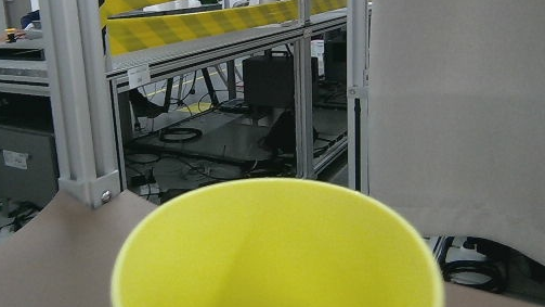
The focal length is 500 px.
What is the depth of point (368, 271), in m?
0.130
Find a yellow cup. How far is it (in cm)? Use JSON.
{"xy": [265, 266], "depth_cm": 14.9}
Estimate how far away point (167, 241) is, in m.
0.134
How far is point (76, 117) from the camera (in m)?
0.380
